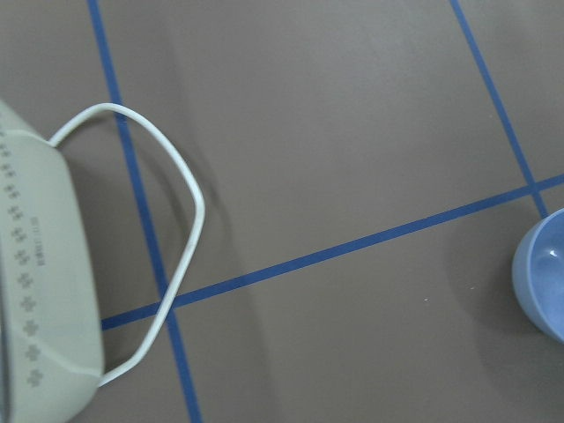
Question: camera to the point at (499,266) distance pls
In mm, please.
Answer: It's 405 mm away.

Question: Which is the more faraway one, the point at (554,185) or the point at (224,346)?
Answer: The point at (554,185), by depth.

Question: How far does the camera sit from the point at (22,95)? In mm, please.
Answer: The point at (22,95) sits about 373 mm away.

